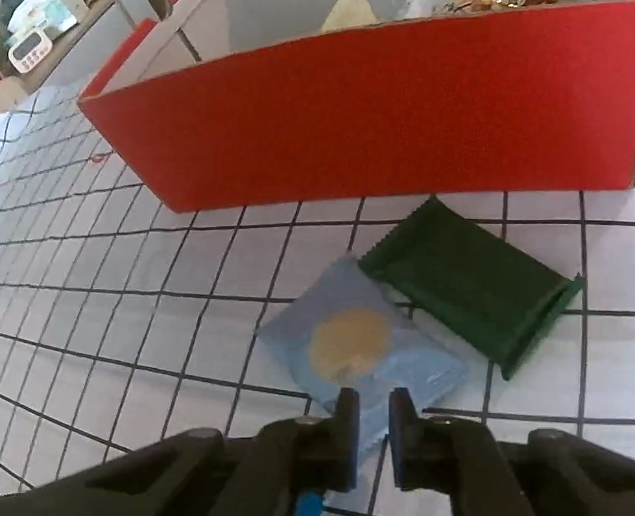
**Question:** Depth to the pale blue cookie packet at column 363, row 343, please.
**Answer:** 20.4cm.

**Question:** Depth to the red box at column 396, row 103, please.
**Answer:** 19.1cm.

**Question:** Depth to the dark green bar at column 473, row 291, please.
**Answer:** 19.3cm.

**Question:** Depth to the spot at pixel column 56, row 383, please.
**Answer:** 28.2cm.

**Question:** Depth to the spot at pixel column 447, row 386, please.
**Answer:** 18.4cm.

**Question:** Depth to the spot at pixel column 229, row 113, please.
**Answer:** 21.8cm.

